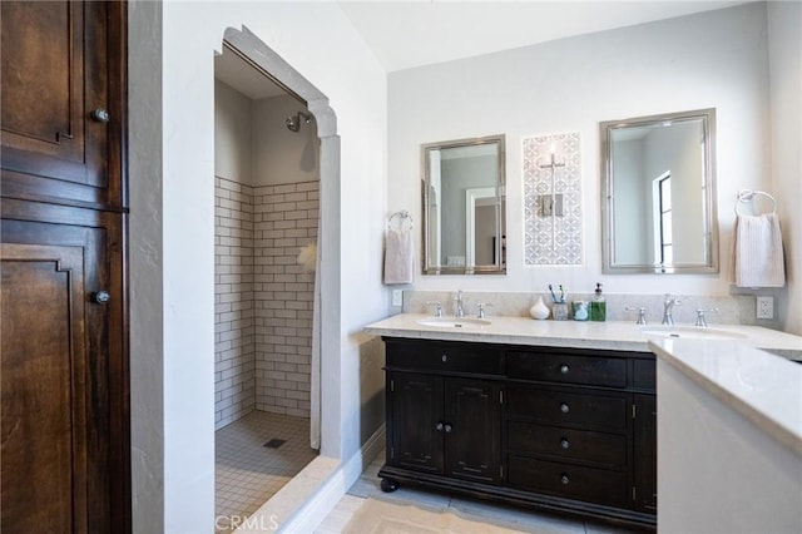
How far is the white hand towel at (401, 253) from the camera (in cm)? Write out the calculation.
Opposite edges: (402, 230), (399, 285)
True span ~ 37.3 cm
Span in the image = sqrt((402 - 399)**2 + (285 - 230)**2) = 55 px
Focal length ~ 370 px
Distance from the camera = focal length * true span / span in the image = 370 * 37.3 / 55 = 250.9 cm
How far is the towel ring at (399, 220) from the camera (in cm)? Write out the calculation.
Opposite edges: (387, 219), (412, 219)
True span ~ 18.3 cm
Span in the image = 412 - 387 = 25 px
Distance from the camera = focal length * true span / span in the image = 370 * 18.3 / 25 = 270.8 cm
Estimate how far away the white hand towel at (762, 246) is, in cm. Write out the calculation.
Opposite edges: (760, 214), (759, 287)
True span ~ 37.6 cm
Span in the image = sqrt((760 - 759)**2 + (287 - 214)**2) = 73 px
Distance from the camera = focal length * true span / span in the image = 370 * 37.6 / 73 = 190.6 cm
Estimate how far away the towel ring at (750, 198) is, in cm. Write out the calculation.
Opposite edges: (734, 203), (776, 201)
True span ~ 23.3 cm
Span in the image = sqrt((776 - 734)**2 + (203 - 201)**2) = 42 px
Distance from the camera = focal length * true span / span in the image = 370 * 23.3 / 42 = 205.3 cm
